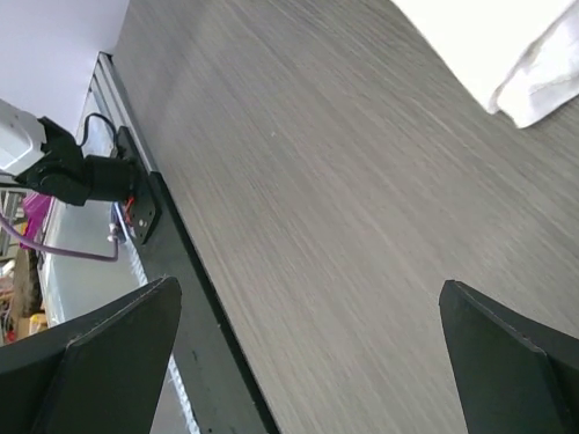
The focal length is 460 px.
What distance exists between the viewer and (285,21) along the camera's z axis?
0.42 meters

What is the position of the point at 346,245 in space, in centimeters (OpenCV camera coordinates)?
(4.4, 2.2, 34.3)

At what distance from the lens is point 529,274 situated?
23.6 centimetres

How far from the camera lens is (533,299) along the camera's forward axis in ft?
0.77

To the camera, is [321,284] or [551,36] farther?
[321,284]

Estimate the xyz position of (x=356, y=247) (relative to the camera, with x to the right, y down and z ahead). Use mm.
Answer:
(50, 23, 336)

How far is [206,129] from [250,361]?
0.26 metres

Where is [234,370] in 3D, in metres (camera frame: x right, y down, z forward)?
(-0.054, 0.153, 0.448)

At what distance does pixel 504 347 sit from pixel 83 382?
8.9cm

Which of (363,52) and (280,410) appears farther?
(280,410)

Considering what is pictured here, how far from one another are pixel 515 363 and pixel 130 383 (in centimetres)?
9.0

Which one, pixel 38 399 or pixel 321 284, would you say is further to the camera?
pixel 321 284

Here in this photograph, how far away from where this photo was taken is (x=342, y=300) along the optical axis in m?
0.34

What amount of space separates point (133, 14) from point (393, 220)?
0.60 meters

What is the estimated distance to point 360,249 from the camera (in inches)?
13.09

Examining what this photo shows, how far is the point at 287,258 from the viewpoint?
0.40 meters

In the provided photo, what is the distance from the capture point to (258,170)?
439 millimetres

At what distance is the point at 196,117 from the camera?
0.54 metres

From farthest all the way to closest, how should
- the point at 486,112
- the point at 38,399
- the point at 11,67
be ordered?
the point at 11,67
the point at 486,112
the point at 38,399

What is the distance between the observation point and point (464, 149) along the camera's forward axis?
272 mm

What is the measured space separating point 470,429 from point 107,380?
0.09 meters

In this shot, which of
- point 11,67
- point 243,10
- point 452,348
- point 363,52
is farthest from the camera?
point 11,67

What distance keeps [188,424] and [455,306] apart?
1.510 feet
